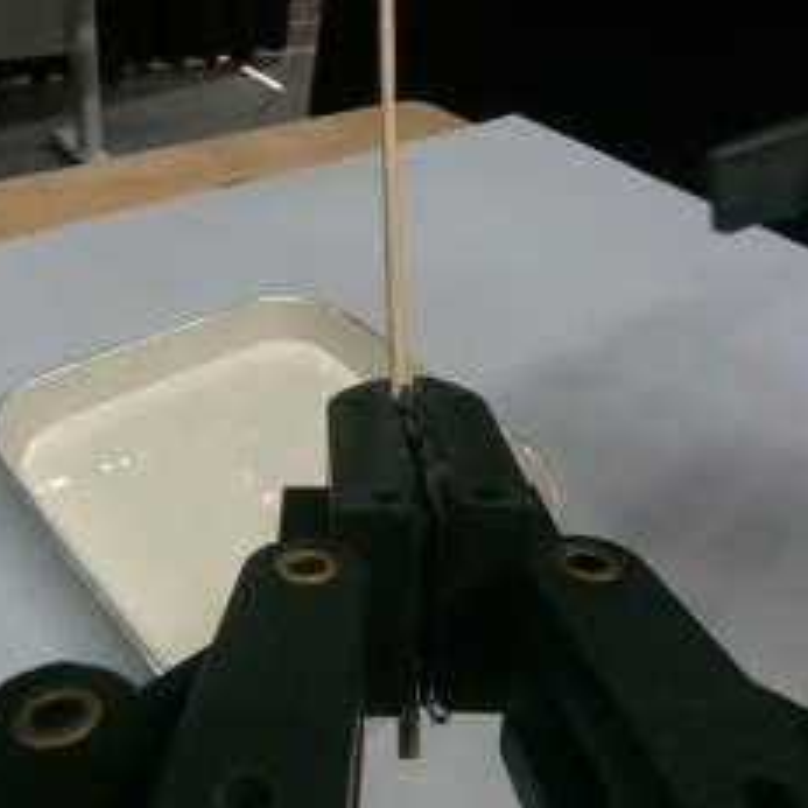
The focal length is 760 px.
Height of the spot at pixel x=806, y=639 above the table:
0 mm
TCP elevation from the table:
114 mm
